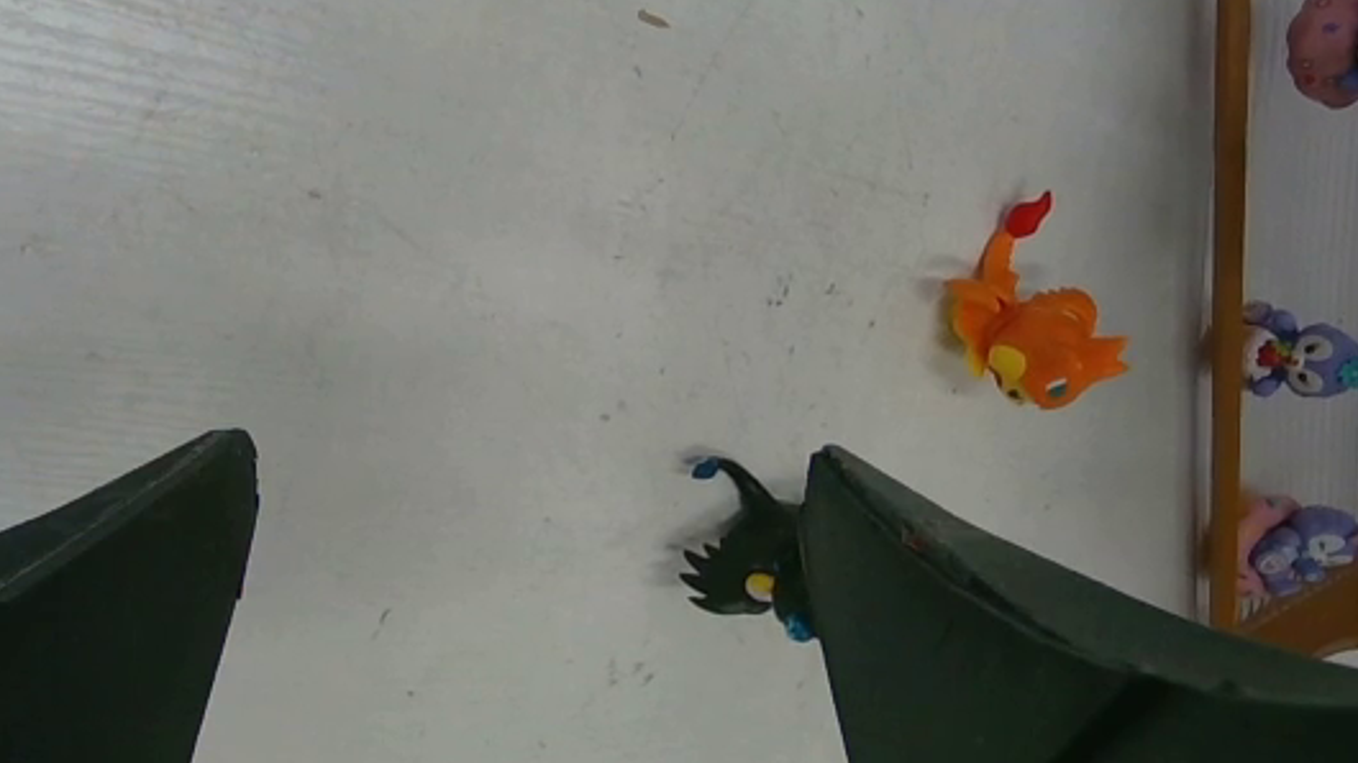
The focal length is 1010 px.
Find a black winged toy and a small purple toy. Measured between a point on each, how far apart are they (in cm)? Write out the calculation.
Black winged toy: pixel (749, 572), depth: about 35.6 cm
Small purple toy: pixel (1318, 359), depth: about 49.1 cm
Gap across the image: about 31.6 cm
Depth gap = 49.1 - 35.6 = 13.5 cm
Total distance = sqrt(gap across the image^2 + depth gap^2) = sqrt(31.6^2 + 13.5^2) = 34.4 cm
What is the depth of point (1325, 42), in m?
0.426
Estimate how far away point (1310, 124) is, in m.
0.518
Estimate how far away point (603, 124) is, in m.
0.323
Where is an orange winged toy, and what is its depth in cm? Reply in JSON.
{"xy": [1038, 346], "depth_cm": 38.0}
